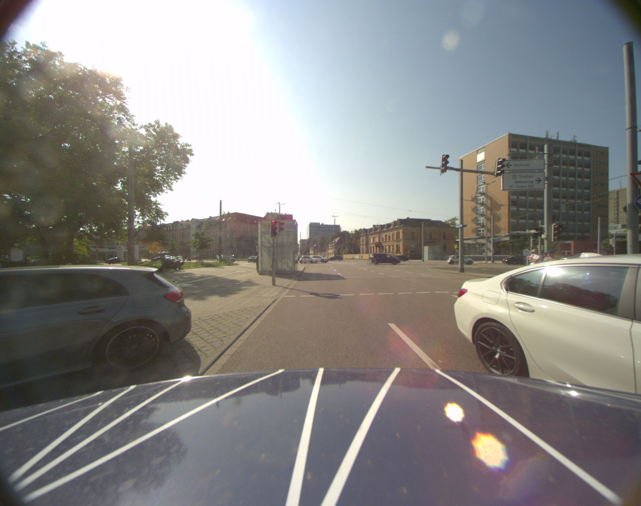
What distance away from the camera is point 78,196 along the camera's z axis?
15376mm

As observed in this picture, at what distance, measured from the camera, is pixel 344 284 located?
1202cm

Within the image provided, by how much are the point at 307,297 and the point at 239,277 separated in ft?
30.6

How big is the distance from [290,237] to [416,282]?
372 inches

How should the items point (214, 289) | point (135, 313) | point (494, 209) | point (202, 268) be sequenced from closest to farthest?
point (135, 313), point (214, 289), point (202, 268), point (494, 209)

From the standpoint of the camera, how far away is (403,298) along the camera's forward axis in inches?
318

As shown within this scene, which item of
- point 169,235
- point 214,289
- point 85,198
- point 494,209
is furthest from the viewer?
point 494,209

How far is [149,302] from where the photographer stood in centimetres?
321

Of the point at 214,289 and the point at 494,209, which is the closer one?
the point at 214,289

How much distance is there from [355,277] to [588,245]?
262 feet

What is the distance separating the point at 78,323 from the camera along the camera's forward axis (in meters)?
2.64

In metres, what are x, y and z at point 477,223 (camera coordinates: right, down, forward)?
(52.52, -10.62, 76.01)

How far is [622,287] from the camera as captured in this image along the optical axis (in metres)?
1.86

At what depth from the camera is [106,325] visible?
278 cm

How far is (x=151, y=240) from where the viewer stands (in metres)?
20.6

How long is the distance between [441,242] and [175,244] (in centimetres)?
7673

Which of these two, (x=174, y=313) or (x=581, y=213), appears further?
(x=581, y=213)

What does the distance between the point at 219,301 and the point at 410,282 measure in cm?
946

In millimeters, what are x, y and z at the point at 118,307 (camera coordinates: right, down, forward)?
(-2700, 688, 2990)

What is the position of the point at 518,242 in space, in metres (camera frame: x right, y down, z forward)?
(56.52, -3.87, 64.67)

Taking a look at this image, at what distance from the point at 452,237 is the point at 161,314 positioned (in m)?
88.4

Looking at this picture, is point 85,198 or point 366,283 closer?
point 366,283

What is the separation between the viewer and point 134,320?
9.74 ft
